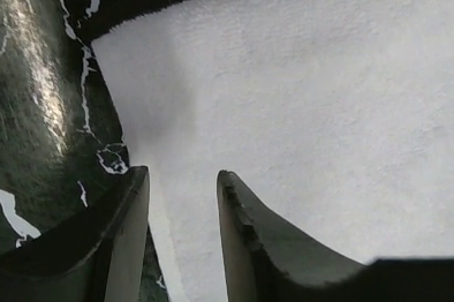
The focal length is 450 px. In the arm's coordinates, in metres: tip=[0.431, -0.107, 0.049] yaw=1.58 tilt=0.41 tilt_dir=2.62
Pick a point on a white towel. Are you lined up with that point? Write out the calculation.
White towel: pixel (375, 89)
Where the gripper would land: (164, 125)
Offset right in the image ≈ 0.087 m
Offset up in the image ≈ 0.011 m
Image right, in the arm's axes = (cos(yaw), sin(yaw)) = (cos(1.58), sin(1.58)) = (-0.009, 1.000)
Image up, in the arm's axes = (-sin(yaw), cos(yaw)) = (-1.000, -0.009)
Move = offset right × image right + offset up × image up = 0.087 × (-0.009, 1.000) + 0.011 × (-1.000, -0.009) = (-0.012, 0.087) m
New position = tip + move = (0.431, -0.107) + (-0.012, 0.087) = (0.419, -0.020) m
Distance to move = √((-0.012)² + 0.087²) = 0.088 m
Lined up (within 0.02 m)? 0.088 ≥ 0.02, so no
